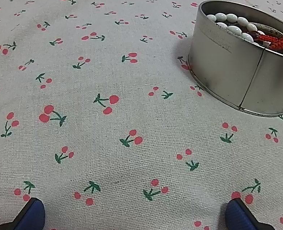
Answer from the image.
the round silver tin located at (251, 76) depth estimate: 125 mm
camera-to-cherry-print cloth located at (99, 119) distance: 125 mm
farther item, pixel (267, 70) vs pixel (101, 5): Pixel (101, 5)
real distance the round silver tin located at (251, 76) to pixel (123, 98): 80 mm
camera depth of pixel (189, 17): 223 mm
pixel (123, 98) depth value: 135 mm
